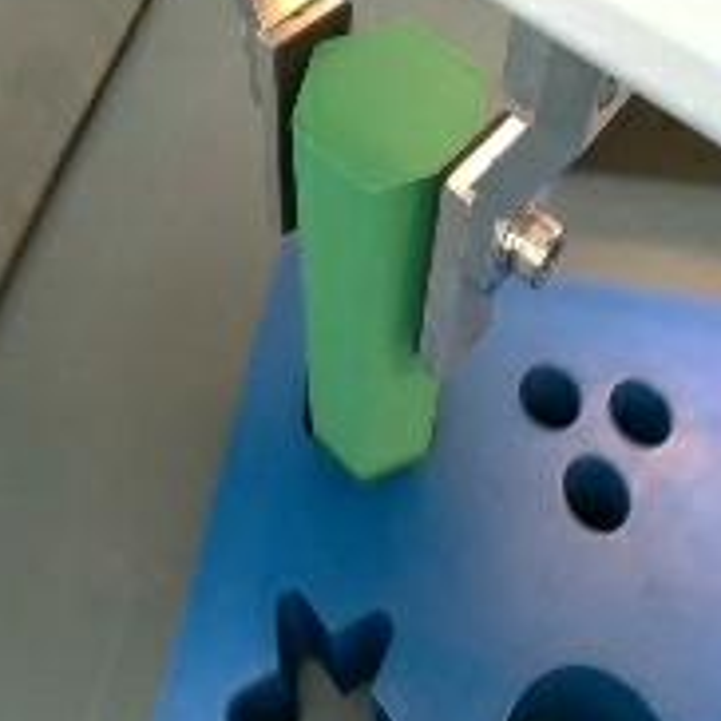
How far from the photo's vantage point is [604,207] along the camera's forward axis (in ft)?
0.961

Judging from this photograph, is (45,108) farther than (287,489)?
Yes

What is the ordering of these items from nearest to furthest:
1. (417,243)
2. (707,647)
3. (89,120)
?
1. (417,243)
2. (707,647)
3. (89,120)

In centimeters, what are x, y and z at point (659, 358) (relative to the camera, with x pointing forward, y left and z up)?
(19.4, -9.2, 0.0)

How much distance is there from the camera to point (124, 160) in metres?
0.318

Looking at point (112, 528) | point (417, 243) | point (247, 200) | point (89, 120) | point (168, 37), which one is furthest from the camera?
point (168, 37)

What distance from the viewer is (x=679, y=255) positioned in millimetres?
278

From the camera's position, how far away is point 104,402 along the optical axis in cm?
25.1

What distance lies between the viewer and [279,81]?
0.435 feet

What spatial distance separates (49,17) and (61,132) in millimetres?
44

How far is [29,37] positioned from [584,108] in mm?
297

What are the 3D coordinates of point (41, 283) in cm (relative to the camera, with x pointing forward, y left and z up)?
(28.2, 14.8, 2.7)

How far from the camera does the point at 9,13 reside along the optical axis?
294 millimetres

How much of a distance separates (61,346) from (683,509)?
24.1 cm

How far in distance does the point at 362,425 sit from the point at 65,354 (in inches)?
6.50

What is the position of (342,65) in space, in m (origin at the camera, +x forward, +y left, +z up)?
(0.131, 0.004, 0.046)

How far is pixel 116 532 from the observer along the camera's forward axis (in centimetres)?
22.5

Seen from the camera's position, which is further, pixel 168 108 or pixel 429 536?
pixel 168 108

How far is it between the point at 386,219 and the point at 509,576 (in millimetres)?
85

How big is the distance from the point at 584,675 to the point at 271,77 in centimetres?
13.2

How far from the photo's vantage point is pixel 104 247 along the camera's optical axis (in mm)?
290

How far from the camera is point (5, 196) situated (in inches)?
11.22

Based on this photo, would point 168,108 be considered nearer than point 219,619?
No
